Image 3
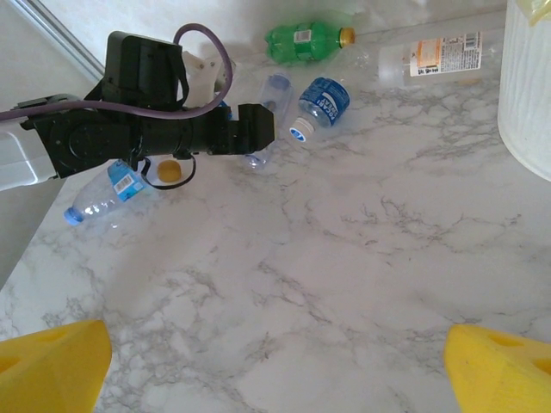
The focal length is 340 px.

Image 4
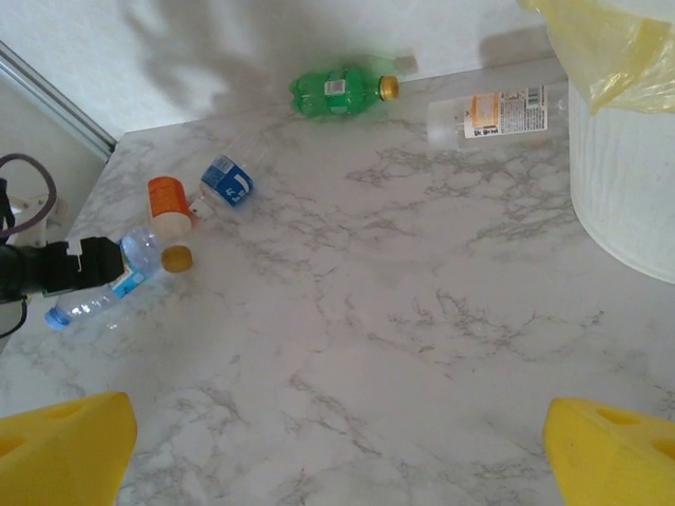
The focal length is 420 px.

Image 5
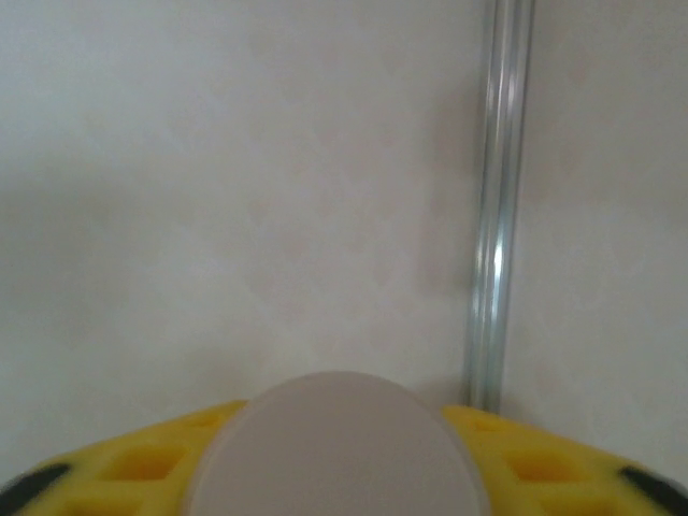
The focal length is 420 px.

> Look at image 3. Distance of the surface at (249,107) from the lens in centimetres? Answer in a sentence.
Relative to the camera, the surface at (249,107) sits at a depth of 42.8 cm.
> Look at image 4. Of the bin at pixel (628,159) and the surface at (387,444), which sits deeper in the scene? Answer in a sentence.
Between the bin at pixel (628,159) and the surface at (387,444), the more distant from the lens is the surface at (387,444).
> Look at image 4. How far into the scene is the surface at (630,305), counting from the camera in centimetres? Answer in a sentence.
In camera coordinates, the surface at (630,305) has a depth of 35.6 cm.
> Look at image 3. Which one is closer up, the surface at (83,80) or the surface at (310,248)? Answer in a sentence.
From the camera's viewpoint, the closer of the surface at (83,80) and the surface at (310,248) is the surface at (310,248).
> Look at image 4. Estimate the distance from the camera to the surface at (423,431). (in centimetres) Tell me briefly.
The depth of the surface at (423,431) is 37.2 cm.
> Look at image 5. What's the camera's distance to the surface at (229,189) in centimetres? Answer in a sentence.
Measured from the camera, the surface at (229,189) is 36.9 cm away.
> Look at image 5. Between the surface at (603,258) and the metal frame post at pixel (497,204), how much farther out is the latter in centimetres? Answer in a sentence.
Measured from the camera, the metal frame post at pixel (497,204) sits behind the surface at (603,258) by 8.9 cm.
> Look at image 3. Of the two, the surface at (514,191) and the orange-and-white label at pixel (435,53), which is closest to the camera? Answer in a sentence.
Between the surface at (514,191) and the orange-and-white label at pixel (435,53), the one more in the foreground is the surface at (514,191).
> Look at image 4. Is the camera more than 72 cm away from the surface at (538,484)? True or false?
false
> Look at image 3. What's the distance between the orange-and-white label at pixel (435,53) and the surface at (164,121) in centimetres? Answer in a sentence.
The distance of the orange-and-white label at pixel (435,53) from the surface at (164,121) is about 35.5 cm.
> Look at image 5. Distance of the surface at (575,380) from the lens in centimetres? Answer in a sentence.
The range from the camera to the surface at (575,380) is 39.0 cm.
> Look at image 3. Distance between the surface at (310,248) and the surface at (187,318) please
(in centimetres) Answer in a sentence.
A straight line from the surface at (310,248) to the surface at (187,318) would be 19.3 cm long.
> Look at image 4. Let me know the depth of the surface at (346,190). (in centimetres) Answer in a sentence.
Looking through the camera, the surface at (346,190) is about 54.7 cm away.
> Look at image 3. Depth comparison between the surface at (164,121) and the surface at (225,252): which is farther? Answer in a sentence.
Of the surface at (164,121) and the surface at (225,252), the camera is farther from the surface at (225,252).
